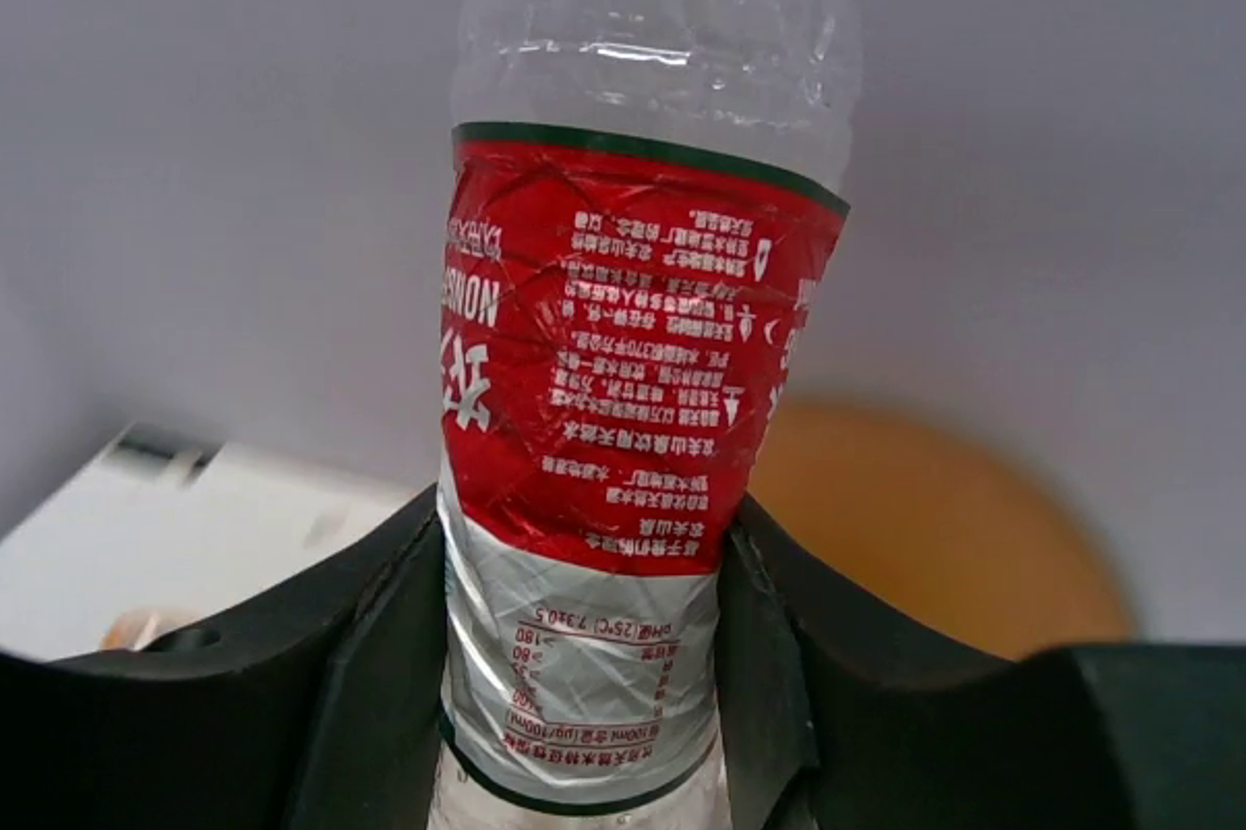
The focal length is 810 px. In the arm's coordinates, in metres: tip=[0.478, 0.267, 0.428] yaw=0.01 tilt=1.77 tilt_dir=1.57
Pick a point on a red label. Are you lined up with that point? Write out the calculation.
Red label: at (619, 394)
Where the gripper would land, going straight down: (589, 495)
Error right in the picture ≈ 0.009 m
Error up in the picture ≈ -0.028 m (measured in the arm's xy plane; from this camera angle, the point appears above the landing spot)
Picture right, in the arm's axes = (cos(yaw), sin(yaw)) = (cos(0.01), sin(0.01)) = (1.000, 0.010)
Picture up, in the arm's axes = (-sin(yaw), cos(yaw)) = (-0.010, 1.000)
Move = error right × picture right + error up × picture up = 0.009 × (1.000, 0.010) + (-0.028) × (-0.010, 1.000) = (0.009, -0.028) m
Target = tip + move = (0.478, 0.267) + (0.009, -0.028) = (0.487, 0.239) m
Distance to move = √(0.009² + (-0.028)²) = 0.029 m
Lined up (within 0.02 m)? 0.029 ≥ 0.02, so no
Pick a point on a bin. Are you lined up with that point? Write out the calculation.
Bin: at (934, 518)
Where the gripper would land, going straight down: (589, 495)
Error right in the picture ≈ 0.153 m
Error up in the picture ≈ 0.178 m (measured in the arm's xy plane; from this camera angle, the point appears below the landing spot)
Picture right, in the arm's axes = (cos(yaw), sin(yaw)) = (cos(0.01), sin(0.01)) = (1.000, 0.010)
Picture up, in the arm's axes = (-sin(yaw), cos(yaw)) = (-0.010, 1.000)
Move = error right × picture right + error up × picture up = 0.153 × (1.000, 0.010) + 0.178 × (-0.010, 1.000) = (0.151, 0.180) m
Target = tip + move = (0.478, 0.267) + (0.151, 0.180) = (0.629, 0.447) m
Distance to move = √(0.151² + 0.180²) = 0.235 m
Lined up (within 0.02 m)? 0.235 ≥ 0.02, so no
